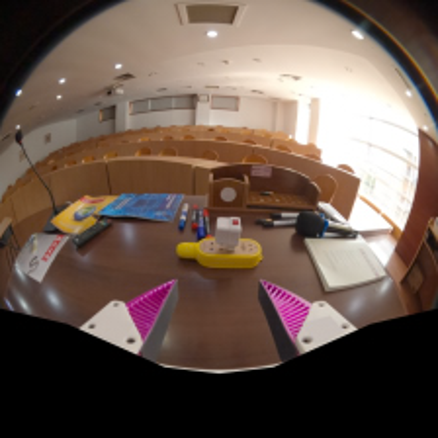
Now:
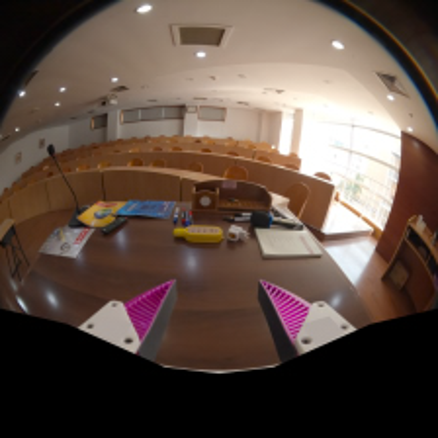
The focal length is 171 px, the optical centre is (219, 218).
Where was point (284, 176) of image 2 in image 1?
[308, 167]
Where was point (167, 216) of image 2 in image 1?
[169, 216]
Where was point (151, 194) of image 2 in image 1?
[160, 185]
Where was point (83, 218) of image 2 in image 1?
[59, 220]
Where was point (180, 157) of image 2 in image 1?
[193, 145]
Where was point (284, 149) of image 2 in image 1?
[301, 139]
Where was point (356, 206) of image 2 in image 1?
[376, 202]
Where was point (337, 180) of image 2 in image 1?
[358, 174]
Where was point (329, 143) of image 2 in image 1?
[348, 135]
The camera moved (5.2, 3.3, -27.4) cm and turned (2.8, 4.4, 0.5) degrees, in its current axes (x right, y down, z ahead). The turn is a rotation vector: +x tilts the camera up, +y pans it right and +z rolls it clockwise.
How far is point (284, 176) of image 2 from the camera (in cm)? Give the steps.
Match in image 1: (308, 167)
Lens distortion: too large to triangulate
Depth ≈ 250.5 cm
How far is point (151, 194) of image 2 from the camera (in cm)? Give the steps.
Match in image 1: (160, 185)
Lens distortion: small
Corrected for the turn = (160, 185) rotated by (-2.8, -4.4, -0.5) degrees = (145, 193)
Disparity in x = 145 − 151 = -6 px, too small to triangulate
Depth ≈ 232.3 cm
